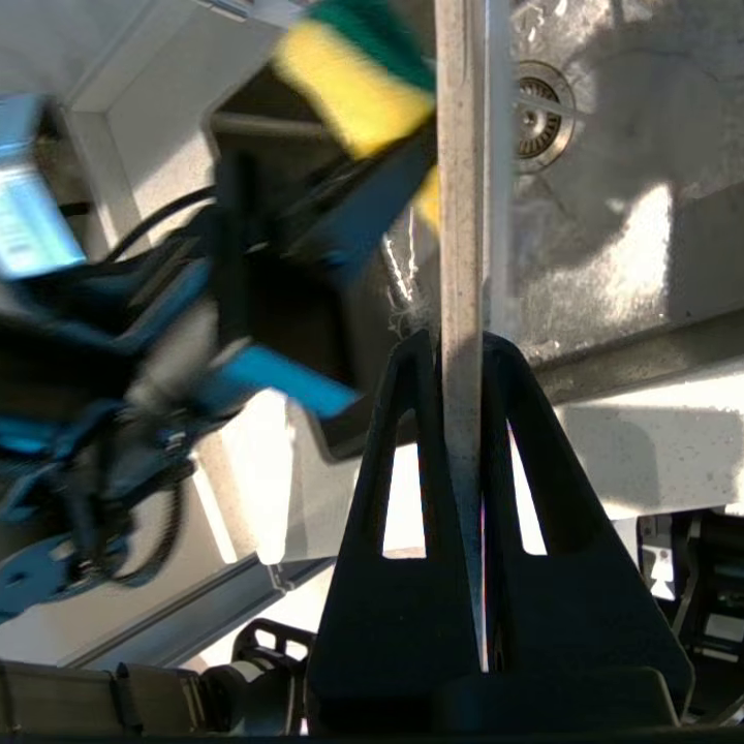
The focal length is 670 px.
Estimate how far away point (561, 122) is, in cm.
67.7
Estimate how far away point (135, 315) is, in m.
0.26
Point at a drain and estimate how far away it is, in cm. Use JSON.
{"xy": [540, 125], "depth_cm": 68.9}
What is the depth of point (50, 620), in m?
0.68
